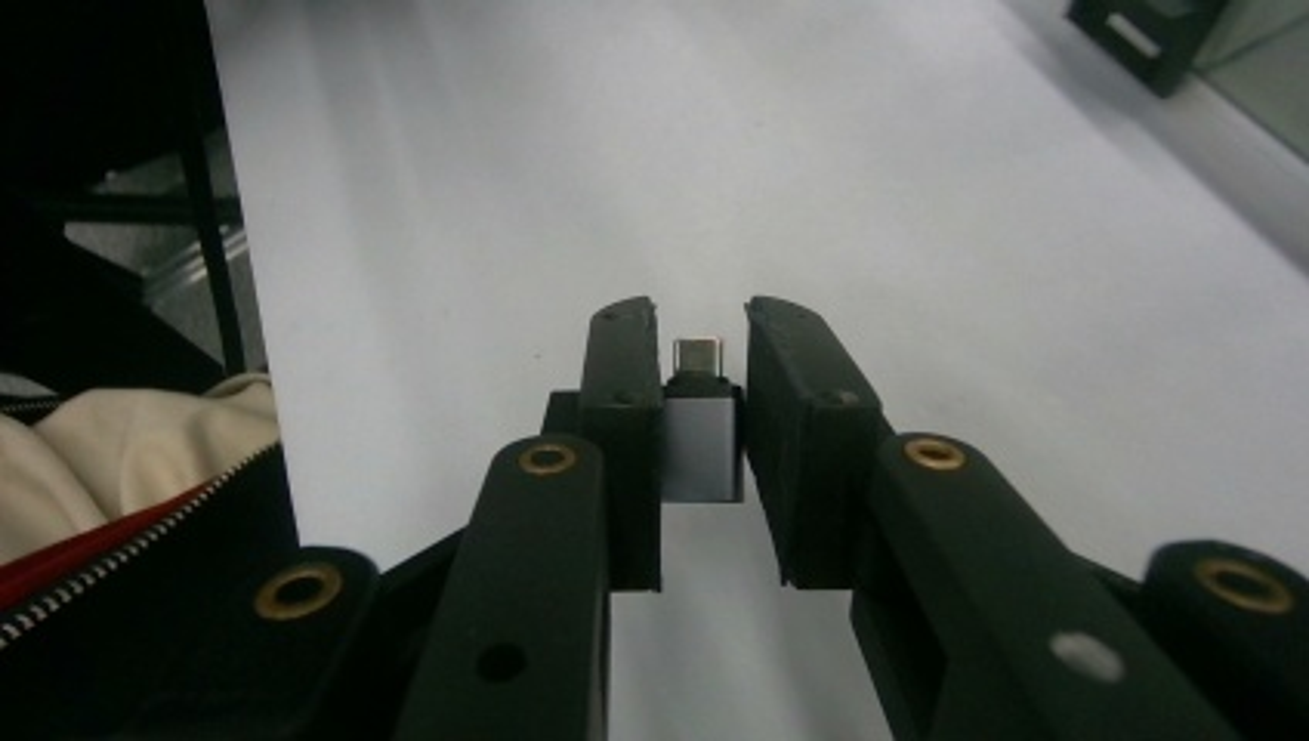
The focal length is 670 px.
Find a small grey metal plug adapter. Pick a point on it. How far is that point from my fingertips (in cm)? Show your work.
Where the fingertips would meet: at (706, 409), depth ≈ 11.2 cm
Small grey metal plug adapter: at (702, 396), depth ≈ 9.6 cm
Forward = object depth - fingertip depth = 9.6 - 11.2 = -1.6 cm
Right of the fingertips ≈ -0.2 cm
Down from the fingertips ≈ -0.3 cm
Total distance = sqrt(forward^2 + right^2 + down^2) = sqrt((-1.6)^2 + (-0.2)^2 + (-0.3)^2) = 1.6 cm
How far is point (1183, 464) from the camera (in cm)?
10.7
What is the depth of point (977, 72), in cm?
14.3
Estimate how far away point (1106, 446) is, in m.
0.111
